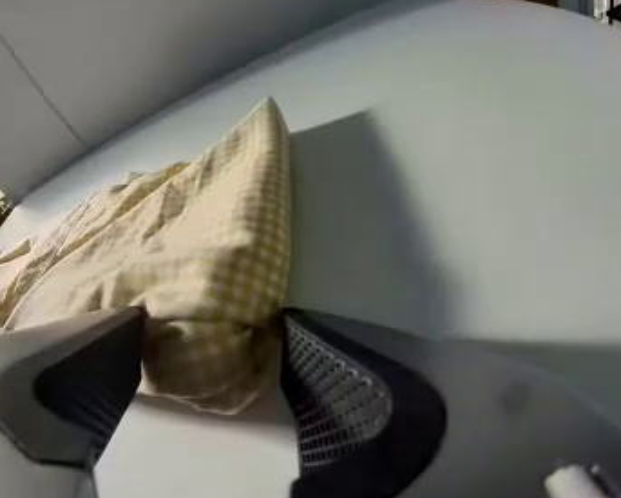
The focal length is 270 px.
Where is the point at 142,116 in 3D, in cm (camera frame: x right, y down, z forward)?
(-40.1, -31.7, 52.4)

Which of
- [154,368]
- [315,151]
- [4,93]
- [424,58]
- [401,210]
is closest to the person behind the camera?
[154,368]

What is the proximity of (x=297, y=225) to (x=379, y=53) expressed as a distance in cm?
25.8

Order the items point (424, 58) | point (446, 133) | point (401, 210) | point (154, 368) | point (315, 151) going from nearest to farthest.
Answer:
point (154, 368), point (401, 210), point (446, 133), point (315, 151), point (424, 58)

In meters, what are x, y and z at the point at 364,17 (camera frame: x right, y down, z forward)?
(0.127, -0.391, 0.391)

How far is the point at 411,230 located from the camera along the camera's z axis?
14.7 centimetres

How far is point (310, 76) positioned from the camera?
304 mm

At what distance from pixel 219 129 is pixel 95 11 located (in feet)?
1.556

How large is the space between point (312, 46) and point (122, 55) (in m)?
0.434

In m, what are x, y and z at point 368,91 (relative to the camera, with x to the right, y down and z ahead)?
(0.063, -0.144, 0.240)

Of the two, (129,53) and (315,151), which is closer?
(315,151)

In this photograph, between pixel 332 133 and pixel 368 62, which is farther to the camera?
pixel 368 62

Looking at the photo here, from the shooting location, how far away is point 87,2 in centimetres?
28.7

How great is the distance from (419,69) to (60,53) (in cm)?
71.9

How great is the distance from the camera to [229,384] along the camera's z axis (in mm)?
95

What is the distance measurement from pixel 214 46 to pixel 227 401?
0.646m

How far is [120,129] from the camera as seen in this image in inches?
20.75

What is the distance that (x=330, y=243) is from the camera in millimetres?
158

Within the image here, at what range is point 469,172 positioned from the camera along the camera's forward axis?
0.157m

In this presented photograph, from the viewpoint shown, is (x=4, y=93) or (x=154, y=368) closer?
(x=154, y=368)

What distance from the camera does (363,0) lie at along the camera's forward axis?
0.505 metres

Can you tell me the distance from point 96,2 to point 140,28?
119 mm

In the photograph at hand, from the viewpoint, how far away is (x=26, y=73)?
1.056ft
